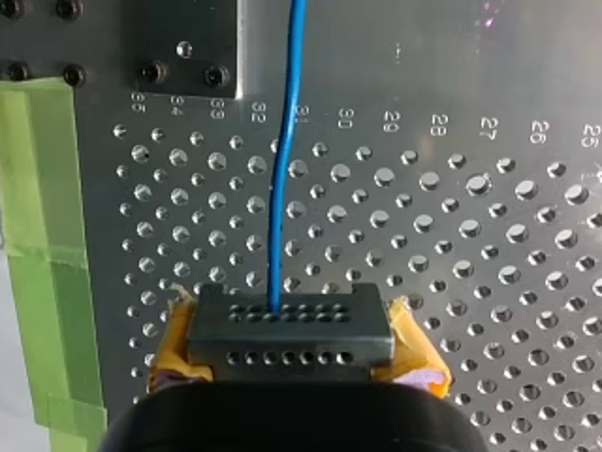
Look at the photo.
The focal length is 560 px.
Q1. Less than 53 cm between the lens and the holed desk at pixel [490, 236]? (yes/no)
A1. yes

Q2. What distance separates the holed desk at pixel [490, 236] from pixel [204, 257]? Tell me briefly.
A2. ~14.0 cm

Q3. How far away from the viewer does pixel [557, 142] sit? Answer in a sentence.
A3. It's about 24.0 cm away.

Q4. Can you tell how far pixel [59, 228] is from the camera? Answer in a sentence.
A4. Pixel [59, 228] sits about 30.3 cm away.

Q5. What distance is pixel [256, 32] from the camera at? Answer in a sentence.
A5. I'd estimate 24.9 cm.

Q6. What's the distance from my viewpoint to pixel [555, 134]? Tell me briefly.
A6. Around 23.9 cm.

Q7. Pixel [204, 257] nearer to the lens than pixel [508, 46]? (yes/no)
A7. no

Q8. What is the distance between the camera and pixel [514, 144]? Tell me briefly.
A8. Approximately 24.3 cm.

